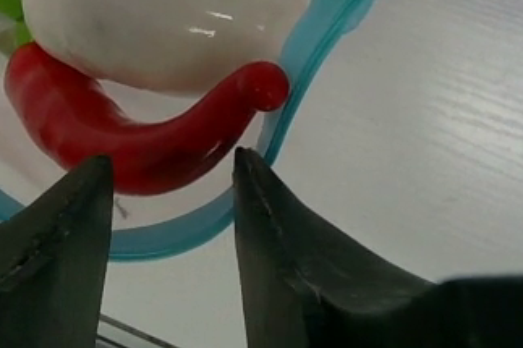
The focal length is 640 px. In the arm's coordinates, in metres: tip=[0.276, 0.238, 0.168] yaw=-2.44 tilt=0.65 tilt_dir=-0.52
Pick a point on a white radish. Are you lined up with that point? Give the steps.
White radish: pixel (143, 5)
Where the gripper would land if it went straight down: (171, 164)
Gap right in the image: about -0.016 m
Gap up in the image: about 0.032 m
Image right, in the arm's axes = (cos(yaw), sin(yaw)) = (cos(-2.44), sin(-2.44)) = (-0.764, -0.645)
Image up, in the arm's axes = (-sin(yaw), cos(yaw)) = (0.645, -0.764)
Move = gap right * image right + gap up * image up = -0.016 * (-0.764, -0.645) + 0.032 * (0.645, -0.764) = (0.033, -0.014) m
Target = tip + move = (0.276, 0.238) + (0.033, -0.014) = (0.309, 0.224) m
Distance to move = sqrt(0.033^2 + (-0.014)^2) = 0.036 m
Lined up (within 0.02 m)? 0.036 >= 0.02, so no
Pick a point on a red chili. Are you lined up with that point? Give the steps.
Red chili: pixel (73, 122)
Where the gripper would land if it went straight down: (171, 164)
Gap right in the image: about -0.034 m
Gap up in the image: about 0.001 m
Image right, in the arm's axes = (cos(yaw), sin(yaw)) = (cos(-2.44), sin(-2.44)) = (-0.764, -0.645)
Image up, in the arm's axes = (-sin(yaw), cos(yaw)) = (0.645, -0.764)
Move = gap right * image right + gap up * image up = -0.034 * (-0.764, -0.645) + 0.001 * (0.645, -0.764) = (0.027, 0.021) m
Target = tip + move = (0.276, 0.238) + (0.027, 0.021) = (0.303, 0.259) m
Distance to move = sqrt(0.027^2 + 0.021^2) = 0.034 m
Lined up (within 0.02 m)? 0.034 >= 0.02, so no
